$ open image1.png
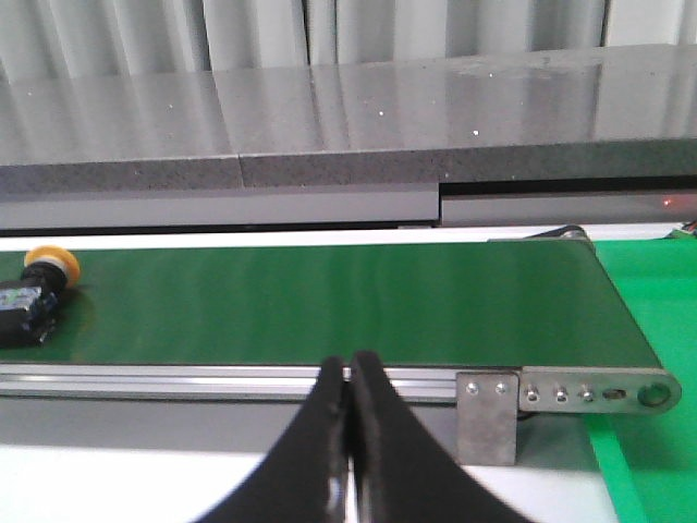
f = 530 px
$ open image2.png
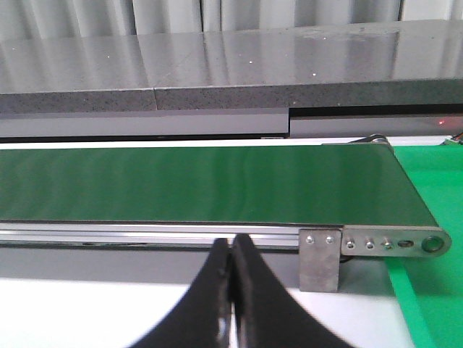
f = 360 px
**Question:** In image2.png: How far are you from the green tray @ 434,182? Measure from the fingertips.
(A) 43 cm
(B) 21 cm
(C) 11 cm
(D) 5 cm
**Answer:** A

